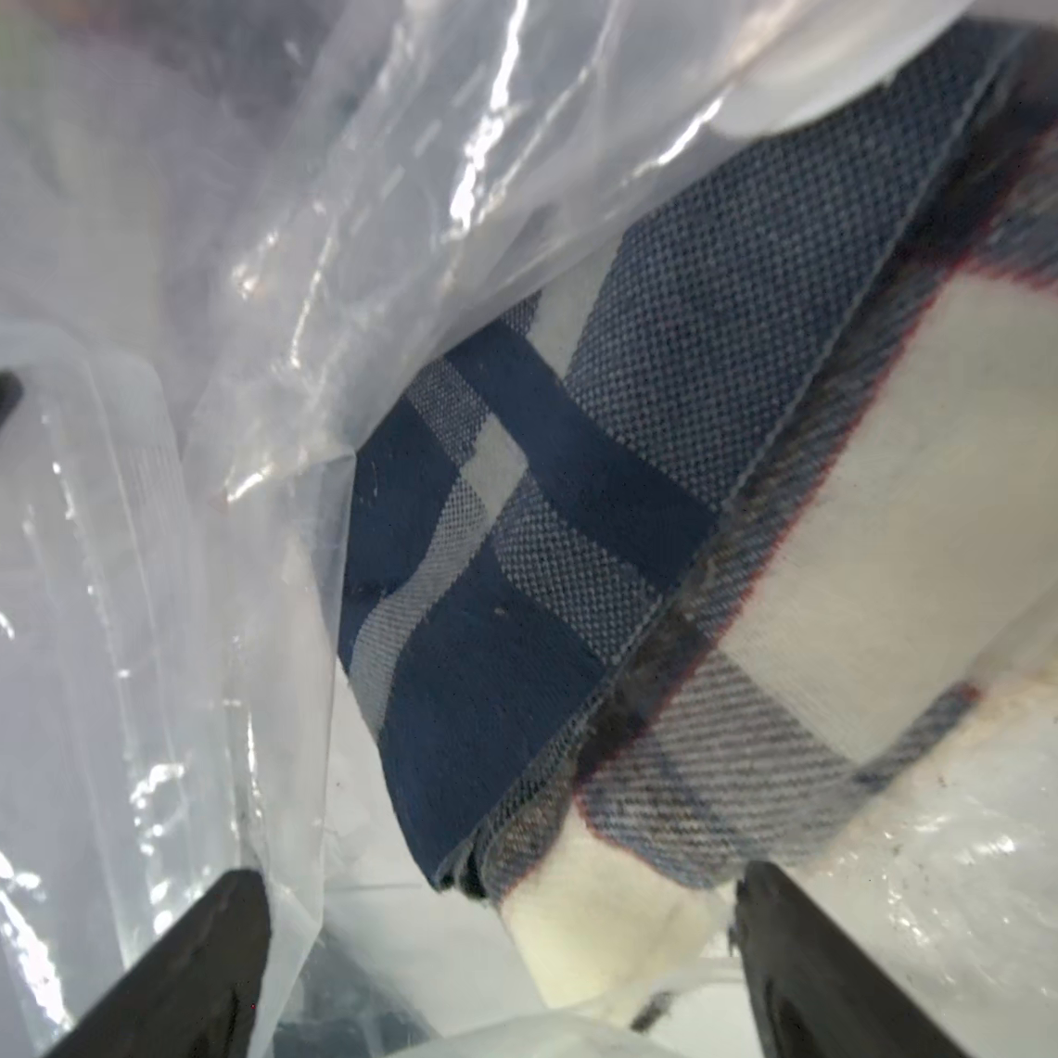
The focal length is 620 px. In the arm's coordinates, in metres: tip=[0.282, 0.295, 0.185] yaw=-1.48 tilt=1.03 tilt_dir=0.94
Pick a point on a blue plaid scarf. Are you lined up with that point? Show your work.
Blue plaid scarf: at (578, 577)
Going straight down, the gripper lands at: (729, 828)
Gap right in the picture ~ -0.031 m
Gap up in the picture ~ 0.052 m
Picture right, in the arm's axes = (cos(yaw), sin(yaw)) = (cos(-1.48), sin(-1.48)) = (0.091, -0.996)
Picture up, in the arm's axes = (-sin(yaw), cos(yaw)) = (0.996, 0.091)
Move = gap right * picture right + gap up * picture up = -0.031 * (0.091, -0.996) + 0.052 * (0.996, 0.091) = (0.049, 0.036) m
New position = tip + move = (0.282, 0.295) + (0.049, 0.036) = (0.331, 0.331) m
Distance to move = sqrt(0.049**2 + 0.036**2) = 0.061 m
Lined up (within 0.02 m)? 0.061 >= 0.02, so no
